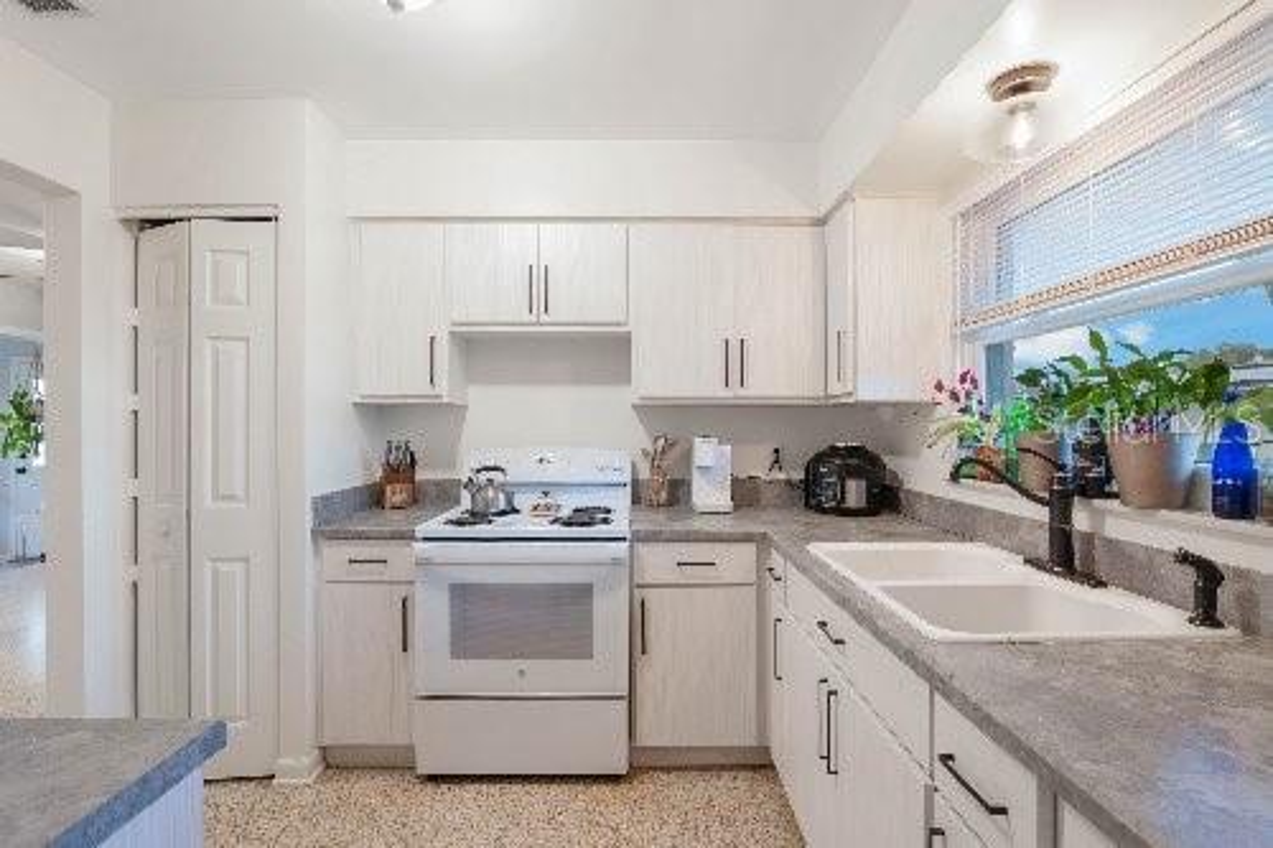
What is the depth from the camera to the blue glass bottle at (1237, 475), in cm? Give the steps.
Edge pixels: (1234, 419), (1234, 519)
Real span across the line of sight ≈ 18.1 cm
Span in pixels = 519 - 419 = 100 px
Focal length ≈ 710 px
Depth = focal length × real span / span in pixels = 710 × 18.1 / 100 = 128.5 cm
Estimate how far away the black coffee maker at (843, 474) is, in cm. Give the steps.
Edge pixels: (802, 490), (894, 491)
Real span across the line of sight ≈ 35.9 cm
Span in pixels = √((894 - 802)² + (491 - 490)²) = 92 px
Depth = focal length × real span / span in pixels = 710 × 35.9 / 92 = 277.1 cm
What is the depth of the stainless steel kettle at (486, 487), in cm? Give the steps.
Edge pixels: (464, 490), (512, 490)
Real span across the line of sight ≈ 18.4 cm
Span in pixels = 512 - 464 = 48 px
Depth = focal length × real span / span in pixels = 710 × 18.4 / 48 = 272.2 cm
